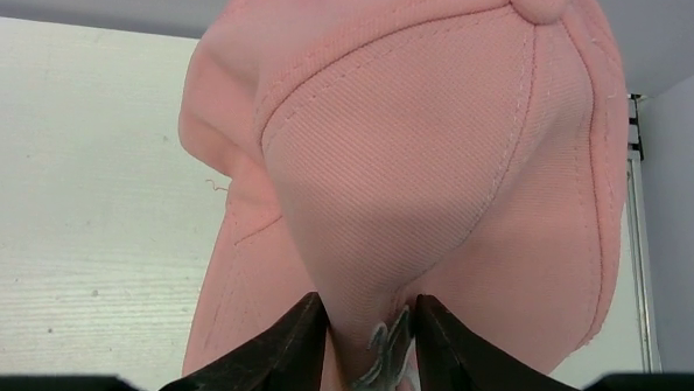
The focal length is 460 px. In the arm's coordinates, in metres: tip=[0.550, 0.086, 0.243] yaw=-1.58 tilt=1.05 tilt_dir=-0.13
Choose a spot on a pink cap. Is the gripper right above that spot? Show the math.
Pink cap: pixel (413, 121)
Spot straight below the gripper: (361, 295)
Error right in the picture ≈ 0.004 m
Error up in the picture ≈ 0.039 m
Picture right, in the arm's axes = (cos(yaw), sin(yaw)) = (cos(-1.58), sin(-1.58)) = (-0.009, -1.000)
Picture up, in the arm's axes = (-sin(yaw), cos(yaw)) = (1.000, -0.009)
Move = error right × picture right + error up × picture up = 0.004 × (-0.009, -1.000) + 0.039 × (1.000, -0.009) = (0.039, -0.004) m
Target = tip + move = (0.550, 0.086) + (0.039, -0.004) = (0.589, 0.082) m
Distance to move = √(0.039² + (-0.004)²) = 0.039 m
Lined up (within 0.02 m)? 0.039 ≥ 0.02, so no
